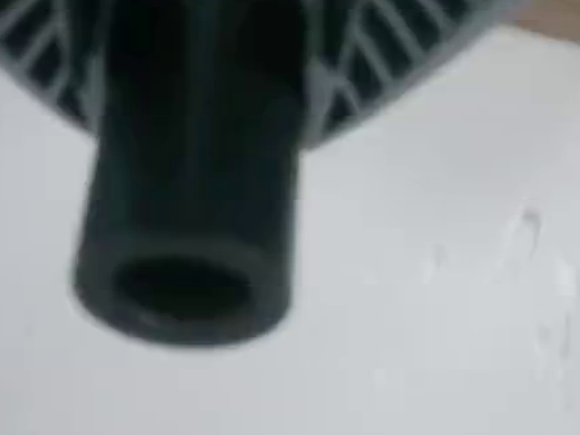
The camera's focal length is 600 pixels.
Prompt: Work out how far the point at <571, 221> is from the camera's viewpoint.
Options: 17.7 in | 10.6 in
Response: 10.6 in

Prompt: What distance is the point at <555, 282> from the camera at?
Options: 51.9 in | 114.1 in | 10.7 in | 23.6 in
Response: 10.7 in

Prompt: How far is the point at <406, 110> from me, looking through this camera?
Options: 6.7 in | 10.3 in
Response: 10.3 in

